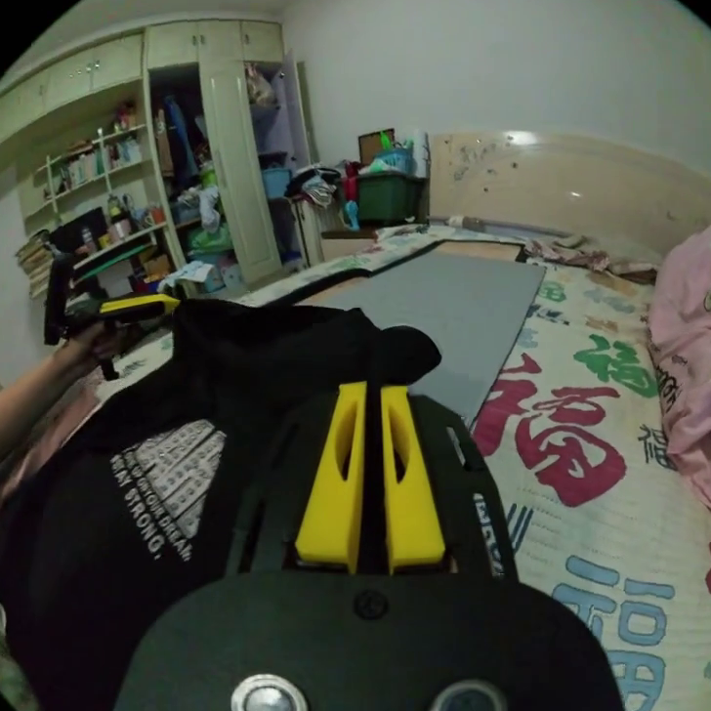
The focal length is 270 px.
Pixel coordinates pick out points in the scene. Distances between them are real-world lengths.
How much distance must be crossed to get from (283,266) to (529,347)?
333.6 cm

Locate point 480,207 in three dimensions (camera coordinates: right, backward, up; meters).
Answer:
(0.888, -1.760, 1.114)

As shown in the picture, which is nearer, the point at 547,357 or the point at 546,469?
the point at 546,469

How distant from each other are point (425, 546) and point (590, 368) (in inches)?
21.77

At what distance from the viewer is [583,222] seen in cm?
129.4

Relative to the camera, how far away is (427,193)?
2.072m

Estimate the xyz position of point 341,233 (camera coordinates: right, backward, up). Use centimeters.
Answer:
(-12.1, -209.7, 96.3)

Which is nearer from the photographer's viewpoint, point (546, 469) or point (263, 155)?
point (546, 469)

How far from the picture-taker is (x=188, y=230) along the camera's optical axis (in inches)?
97.93

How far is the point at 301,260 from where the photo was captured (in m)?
3.403

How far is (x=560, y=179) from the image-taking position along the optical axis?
130.2cm

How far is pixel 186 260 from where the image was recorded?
2519mm

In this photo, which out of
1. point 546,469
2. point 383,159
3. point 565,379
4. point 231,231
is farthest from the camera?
point 231,231

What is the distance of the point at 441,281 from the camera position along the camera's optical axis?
0.855 metres

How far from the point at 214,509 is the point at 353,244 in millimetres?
1986

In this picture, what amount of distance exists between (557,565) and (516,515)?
2.81 inches

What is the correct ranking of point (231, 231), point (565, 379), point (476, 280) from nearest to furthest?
1. point (565, 379)
2. point (476, 280)
3. point (231, 231)

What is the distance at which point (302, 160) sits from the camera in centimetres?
280.6

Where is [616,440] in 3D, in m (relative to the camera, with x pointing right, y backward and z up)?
(0.362, -0.260, -0.106)

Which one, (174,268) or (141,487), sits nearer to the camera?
(141,487)

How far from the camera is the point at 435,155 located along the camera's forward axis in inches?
73.41

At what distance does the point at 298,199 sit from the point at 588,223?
2.368 m

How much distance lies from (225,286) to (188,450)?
3.001 metres
